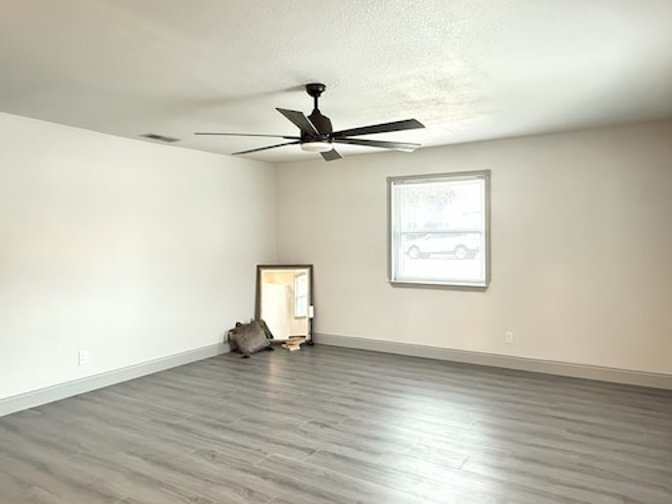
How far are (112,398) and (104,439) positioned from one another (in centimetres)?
101

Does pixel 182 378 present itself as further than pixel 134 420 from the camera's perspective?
Yes

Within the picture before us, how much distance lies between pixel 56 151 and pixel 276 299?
3254 millimetres

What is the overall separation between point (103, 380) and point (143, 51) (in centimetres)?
347

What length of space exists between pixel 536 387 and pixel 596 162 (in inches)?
91.8

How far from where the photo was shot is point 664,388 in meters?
4.52

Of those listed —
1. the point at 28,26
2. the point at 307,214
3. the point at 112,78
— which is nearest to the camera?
the point at 28,26

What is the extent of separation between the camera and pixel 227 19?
235cm

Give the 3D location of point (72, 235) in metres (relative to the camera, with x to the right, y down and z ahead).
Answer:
(-2.52, -0.16, 4.67)

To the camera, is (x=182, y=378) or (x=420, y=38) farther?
(x=182, y=378)

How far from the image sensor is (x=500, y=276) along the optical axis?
5380 mm

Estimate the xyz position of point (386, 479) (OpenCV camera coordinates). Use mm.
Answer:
(302, 1364, 2928)

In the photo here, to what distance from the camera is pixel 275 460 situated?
10.5 feet

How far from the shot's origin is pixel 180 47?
2.70 m

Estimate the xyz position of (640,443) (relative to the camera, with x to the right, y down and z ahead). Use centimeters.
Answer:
(213, 133, 336)

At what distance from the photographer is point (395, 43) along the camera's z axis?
263 centimetres

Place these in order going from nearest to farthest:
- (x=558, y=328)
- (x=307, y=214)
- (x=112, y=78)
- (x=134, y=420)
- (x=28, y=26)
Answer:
(x=28, y=26)
(x=112, y=78)
(x=134, y=420)
(x=558, y=328)
(x=307, y=214)

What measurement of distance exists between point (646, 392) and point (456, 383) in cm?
171

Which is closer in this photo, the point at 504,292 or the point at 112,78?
the point at 112,78

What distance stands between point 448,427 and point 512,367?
1.93 m

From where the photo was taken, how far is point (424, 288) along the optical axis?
5.89m

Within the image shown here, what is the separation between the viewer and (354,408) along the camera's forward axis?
4.17 metres

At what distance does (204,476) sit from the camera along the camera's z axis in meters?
3.01
